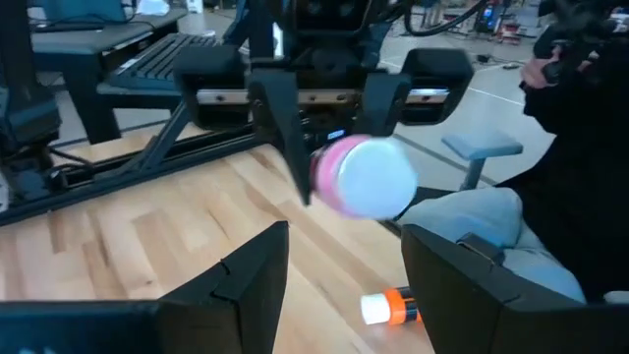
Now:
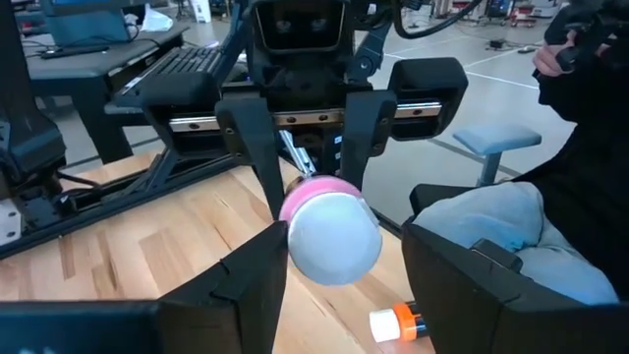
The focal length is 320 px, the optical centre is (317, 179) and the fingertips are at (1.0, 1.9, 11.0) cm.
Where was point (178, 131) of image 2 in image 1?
[204, 103]
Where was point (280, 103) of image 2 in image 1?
[304, 81]
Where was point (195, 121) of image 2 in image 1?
[222, 93]
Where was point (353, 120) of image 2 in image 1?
[371, 99]
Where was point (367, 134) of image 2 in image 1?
[383, 112]
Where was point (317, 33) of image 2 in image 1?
[344, 17]
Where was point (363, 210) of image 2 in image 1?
[405, 162]
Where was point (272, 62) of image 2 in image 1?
[299, 41]
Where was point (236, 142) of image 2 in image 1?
[263, 114]
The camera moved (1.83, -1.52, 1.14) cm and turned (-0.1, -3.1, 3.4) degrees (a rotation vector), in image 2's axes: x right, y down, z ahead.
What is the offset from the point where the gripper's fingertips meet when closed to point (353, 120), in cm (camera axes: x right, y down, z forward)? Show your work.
In image 1: (371, 99)
Lens distortion: small
Without the rotation = (371, 99) rotated by (0.1, 3.1, -3.4) degrees = (384, 94)
Shift in x = 384 − 353 = 31 px
Pixels from centre = 384 − 317 = 67 px
Depth = (focal length × move right − pixels from centre × move ahead) ÷ shift = (320 × 1.83 − 67 × 1.14) ÷ 31 = (585.6 − 76.38) ÷ 31 = 509.22 ÷ 31 = 16.4 cm
Right of the camera = (x − centre x) × depth ÷ focal length = (353 − 317) × 16.4 ÷ 320 = 1.8 cm
Down from the camera = (y − centre y) × depth ÷ focal length = (120 − 179) × 16.4 ÷ 320 = -3.0 cm
Offset = (right, down, depth) − fingertips = (1.8, -3.0, 16.4) − (1.0, 1.9, 11.0) = (0.8, -4.9, 5.4) cm
Between the fingers? no
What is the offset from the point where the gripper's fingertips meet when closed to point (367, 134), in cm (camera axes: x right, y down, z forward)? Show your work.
In image 1: (383, 112)
Lens distortion: small
Without the rotation = (383, 112) rotated by (0.1, 3.1, -3.4) degrees = (397, 106)
Shift in x = 397 − 367 = 30 px
Pixels from centre = 397 − 317 = 80 px
Depth = (focal length × move right − pixels from centre × move ahead) ÷ shift = (320 × 1.83 − 80 × 1.14) ÷ 30 = (585.6 − 91.2) ÷ 30 = 494.4 ÷ 30 = 16.5 cm
Right of the camera = (x − centre x) × depth ÷ focal length = (367 − 317) × 16.5 ÷ 320 = 2.6 cm
Down from the camera = (y − centre y) × depth ÷ focal length = (134 − 179) × 16.5 ÷ 320 = -2.3 cm
Offset = (right, down, depth) − fingertips = (2.6, -2.3, 16.5) − (1.0, 1.9, 11.0) = (1.6, -4.2, 5.5) cm
Between the fingers? no
